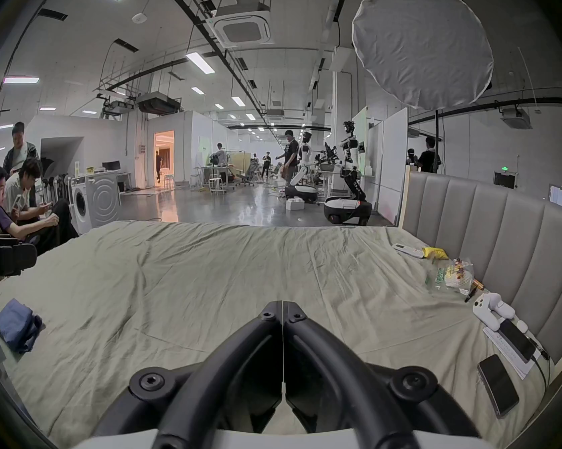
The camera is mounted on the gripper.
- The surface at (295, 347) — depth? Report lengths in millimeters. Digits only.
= 75
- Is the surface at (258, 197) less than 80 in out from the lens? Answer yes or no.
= No
